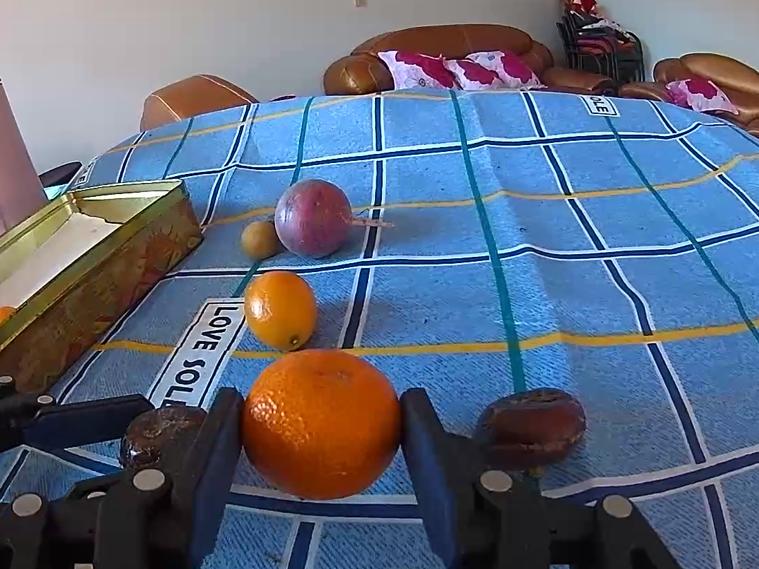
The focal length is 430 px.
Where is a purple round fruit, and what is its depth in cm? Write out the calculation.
Location: (313, 217)
Endpoints: (297, 255), (329, 181)
Span in pixels = sqrt((329 - 297)^2 + (255 - 181)^2) = 81 px
Actual span: about 5.1 cm
Depth = focal length * actual span / span in pixels = 430 * 5.1 / 81 = 27.1 cm
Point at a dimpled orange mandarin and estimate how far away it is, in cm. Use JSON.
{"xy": [321, 423], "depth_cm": 9.9}
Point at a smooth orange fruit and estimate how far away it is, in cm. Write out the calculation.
Location: (280, 310)
Endpoints: (245, 320), (316, 303)
Span in pixels = sqrt((316 - 245)^2 + (320 - 303)^2) = 73 px
Actual span: about 3.6 cm
Depth = focal length * actual span / span in pixels = 430 * 3.6 / 73 = 21.2 cm
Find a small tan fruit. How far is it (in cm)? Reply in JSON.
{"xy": [261, 239], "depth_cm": 28.2}
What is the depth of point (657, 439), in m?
0.12
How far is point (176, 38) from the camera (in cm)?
208.5
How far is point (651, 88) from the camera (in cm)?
214.3
